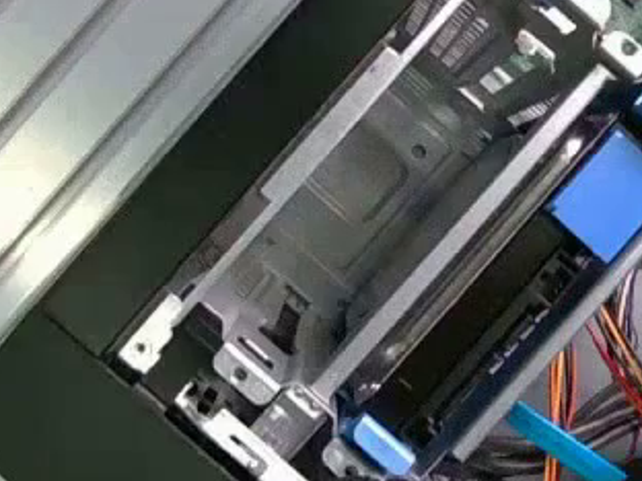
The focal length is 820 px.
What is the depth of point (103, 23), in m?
0.357
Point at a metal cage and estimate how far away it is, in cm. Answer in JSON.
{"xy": [350, 177], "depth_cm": 35.3}
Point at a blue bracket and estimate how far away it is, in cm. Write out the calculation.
Position in the image: (381, 440)
Edges: (350, 422), (410, 472)
Apparent size = sqrt((410 - 350)^2 + (472 - 422)^2) = 78 px
Actual size ≈ 1.8 cm
Depth = focal length * actual size / apparent size = 820 * 1.8 / 78 = 18.9 cm
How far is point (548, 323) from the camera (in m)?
0.210
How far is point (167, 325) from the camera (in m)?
0.188
